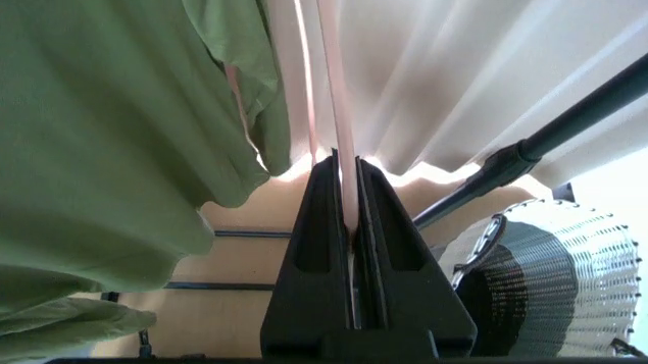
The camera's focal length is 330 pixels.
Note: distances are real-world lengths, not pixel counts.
1. Quick check: how far is pixel <244, 223> from pixel <197, 339>?
about 33.3 cm
2. Does the gap between the lens and pixel <244, 223> exceed 40 cm?
yes
3. How far away does pixel <490, 289> sit from the point where this was shot?
about 98.7 cm
4. Between pixel <277, 241> and pixel <534, 210>, what's closest to the camera?
pixel <534, 210>
5. Depth estimate for pixel <263, 261>, please.
about 97.0 cm
